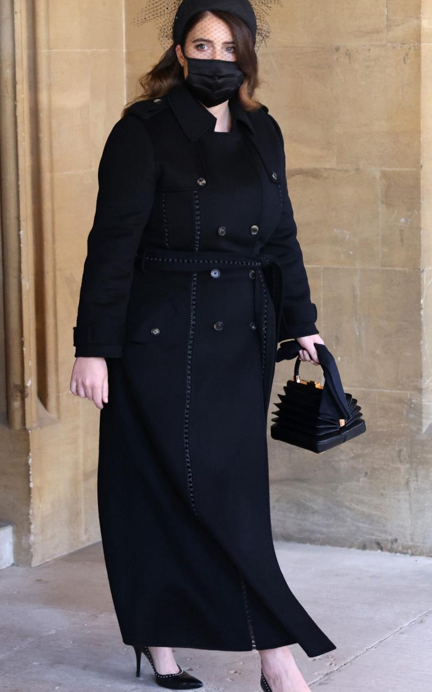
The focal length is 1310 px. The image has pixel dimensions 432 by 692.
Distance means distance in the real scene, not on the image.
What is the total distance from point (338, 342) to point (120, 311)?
65.8 inches

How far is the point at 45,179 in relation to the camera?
4.42 metres

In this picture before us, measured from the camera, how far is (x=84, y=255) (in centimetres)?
463

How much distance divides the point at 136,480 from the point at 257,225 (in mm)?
691

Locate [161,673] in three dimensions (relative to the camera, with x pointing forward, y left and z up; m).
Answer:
(3.40, 0.14, -0.85)

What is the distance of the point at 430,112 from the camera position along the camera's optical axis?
173 inches

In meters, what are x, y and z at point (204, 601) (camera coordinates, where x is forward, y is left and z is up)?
(3.19, 0.03, -0.62)

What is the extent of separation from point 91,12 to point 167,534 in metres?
2.16

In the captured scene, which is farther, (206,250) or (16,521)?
(16,521)

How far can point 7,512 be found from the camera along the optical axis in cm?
452

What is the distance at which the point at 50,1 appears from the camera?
437 centimetres

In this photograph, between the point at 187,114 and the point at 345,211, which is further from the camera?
the point at 345,211

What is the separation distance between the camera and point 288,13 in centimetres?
453

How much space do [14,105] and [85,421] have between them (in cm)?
115

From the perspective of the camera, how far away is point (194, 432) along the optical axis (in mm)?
3111

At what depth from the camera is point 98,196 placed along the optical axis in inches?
122

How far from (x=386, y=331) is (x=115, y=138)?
173 cm

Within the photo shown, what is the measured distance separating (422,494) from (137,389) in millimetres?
1716

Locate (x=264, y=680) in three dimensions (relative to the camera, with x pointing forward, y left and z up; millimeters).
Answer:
(3147, -118, -807)

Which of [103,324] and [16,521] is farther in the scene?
[16,521]

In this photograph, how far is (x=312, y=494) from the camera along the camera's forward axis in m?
4.71
